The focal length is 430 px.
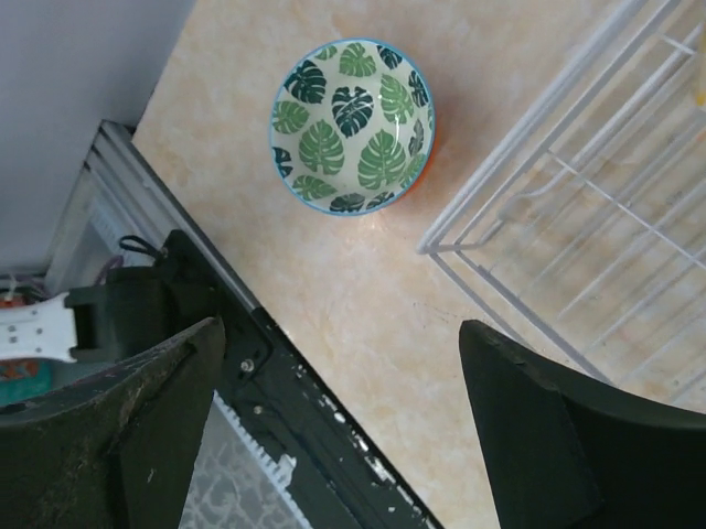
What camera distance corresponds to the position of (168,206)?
53.3 cm

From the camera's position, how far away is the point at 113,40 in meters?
0.523

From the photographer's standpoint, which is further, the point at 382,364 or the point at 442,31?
the point at 382,364

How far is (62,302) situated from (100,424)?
1.222ft

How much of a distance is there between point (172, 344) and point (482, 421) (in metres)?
0.090

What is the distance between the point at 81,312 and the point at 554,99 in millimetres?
394

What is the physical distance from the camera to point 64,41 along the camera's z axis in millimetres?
492

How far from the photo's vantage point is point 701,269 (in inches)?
10.93

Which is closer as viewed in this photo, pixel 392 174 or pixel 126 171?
pixel 392 174

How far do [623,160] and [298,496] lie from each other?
427 millimetres

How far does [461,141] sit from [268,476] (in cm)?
39.5

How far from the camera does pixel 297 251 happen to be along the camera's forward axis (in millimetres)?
440

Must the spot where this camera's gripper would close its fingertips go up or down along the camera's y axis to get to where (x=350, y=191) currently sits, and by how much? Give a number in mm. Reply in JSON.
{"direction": "up", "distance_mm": 80}

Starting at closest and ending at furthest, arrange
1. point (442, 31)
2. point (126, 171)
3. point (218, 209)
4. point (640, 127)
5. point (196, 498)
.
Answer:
point (640, 127)
point (442, 31)
point (218, 209)
point (196, 498)
point (126, 171)

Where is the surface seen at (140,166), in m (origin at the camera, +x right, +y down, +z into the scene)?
(-0.275, -0.132, 0.557)

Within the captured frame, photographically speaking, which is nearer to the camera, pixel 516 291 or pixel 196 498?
pixel 516 291

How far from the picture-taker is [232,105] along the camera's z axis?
0.472 m

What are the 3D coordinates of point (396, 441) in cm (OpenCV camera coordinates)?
(4.0, 15.9, 39.6)

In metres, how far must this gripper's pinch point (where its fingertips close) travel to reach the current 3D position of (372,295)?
0.251

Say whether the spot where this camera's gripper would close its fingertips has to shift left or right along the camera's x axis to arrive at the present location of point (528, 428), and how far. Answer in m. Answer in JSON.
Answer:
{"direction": "right", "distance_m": 0.042}

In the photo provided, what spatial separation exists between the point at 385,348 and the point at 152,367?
31.0 cm

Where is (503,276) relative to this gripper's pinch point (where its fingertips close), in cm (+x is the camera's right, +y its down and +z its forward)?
(12.2, -1.4, 19.1)

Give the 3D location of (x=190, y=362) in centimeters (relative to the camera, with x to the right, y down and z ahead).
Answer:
(-4.4, 2.6, 11.7)

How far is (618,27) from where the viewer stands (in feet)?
0.582

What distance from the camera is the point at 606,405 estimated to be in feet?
0.254

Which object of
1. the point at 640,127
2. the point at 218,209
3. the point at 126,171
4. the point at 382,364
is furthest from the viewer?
the point at 126,171

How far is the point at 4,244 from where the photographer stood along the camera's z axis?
2.038ft
